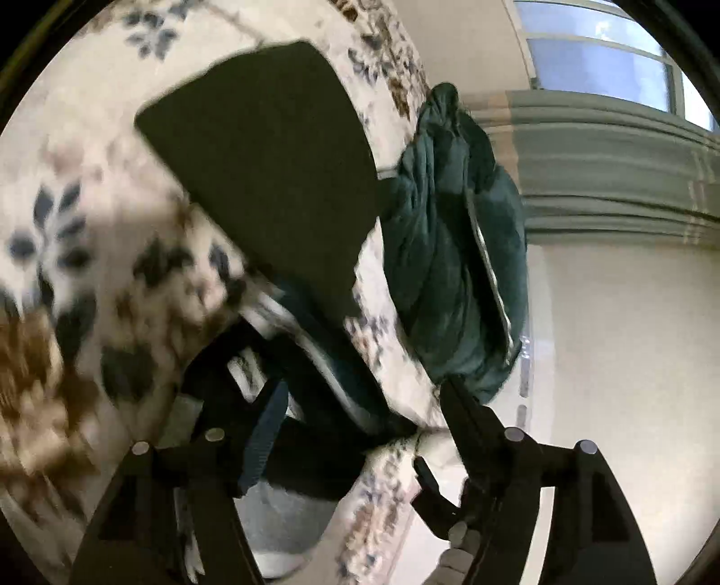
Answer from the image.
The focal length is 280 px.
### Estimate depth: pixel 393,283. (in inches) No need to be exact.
About 20 inches.

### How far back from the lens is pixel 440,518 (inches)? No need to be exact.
I'd say 9 inches.

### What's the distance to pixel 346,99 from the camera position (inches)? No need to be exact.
It's roughly 11 inches from the lens.

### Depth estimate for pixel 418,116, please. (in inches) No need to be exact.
It's roughly 25 inches from the lens.

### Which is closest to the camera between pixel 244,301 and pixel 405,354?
Pixel 244,301 is nearer the lens.

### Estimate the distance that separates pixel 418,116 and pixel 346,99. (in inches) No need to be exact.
~19 inches

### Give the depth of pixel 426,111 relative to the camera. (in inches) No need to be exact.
Its depth is about 26 inches.

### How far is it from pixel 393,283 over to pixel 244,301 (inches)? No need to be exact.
Roughly 13 inches.

